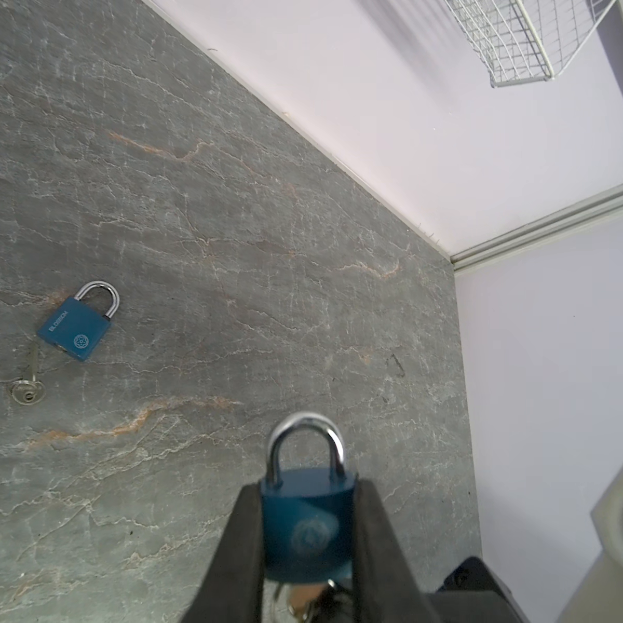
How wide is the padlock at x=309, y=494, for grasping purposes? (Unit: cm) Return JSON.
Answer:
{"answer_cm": 2.2}
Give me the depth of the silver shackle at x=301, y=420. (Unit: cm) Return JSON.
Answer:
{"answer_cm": 8.8}
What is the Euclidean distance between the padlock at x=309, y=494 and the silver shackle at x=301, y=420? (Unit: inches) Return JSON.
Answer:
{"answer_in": 0.6}
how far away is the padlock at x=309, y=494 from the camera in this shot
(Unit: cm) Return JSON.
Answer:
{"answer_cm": 8.4}
